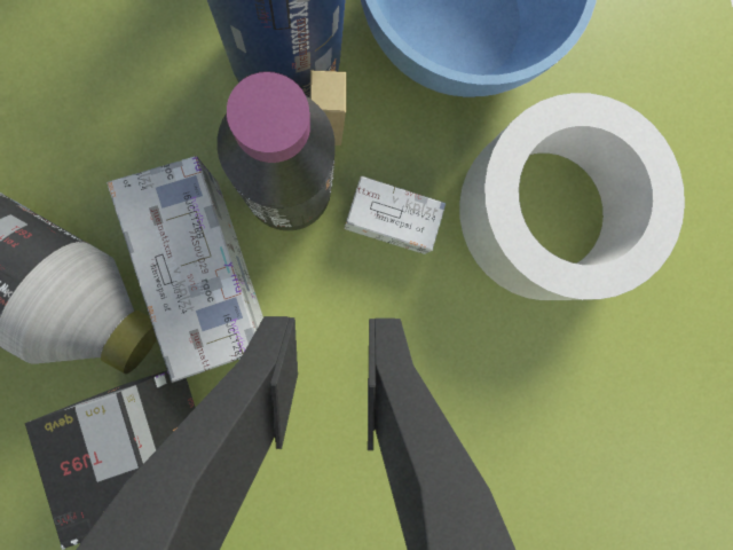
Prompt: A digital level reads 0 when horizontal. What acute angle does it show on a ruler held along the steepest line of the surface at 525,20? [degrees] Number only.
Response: 49

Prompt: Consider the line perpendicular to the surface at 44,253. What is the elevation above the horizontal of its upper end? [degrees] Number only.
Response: 49

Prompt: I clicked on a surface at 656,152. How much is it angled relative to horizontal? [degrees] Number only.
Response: 0

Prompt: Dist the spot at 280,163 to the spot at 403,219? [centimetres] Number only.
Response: 10.5

